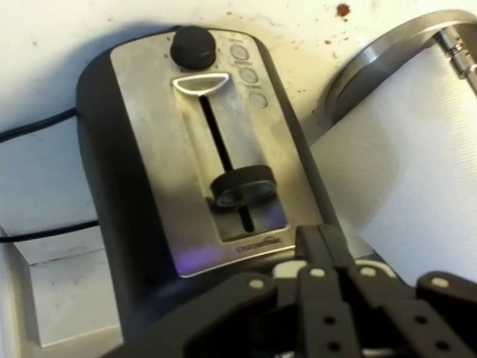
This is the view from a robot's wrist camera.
farther from camera (the black toaster vs the paper towel roll): The paper towel roll.
d(the black toaster seen at (110, 160), the paper towel roll seen at (429, 178)): 268 millimetres.
width (the round knob): 28 millimetres.
the round knob depth: 269 millimetres.
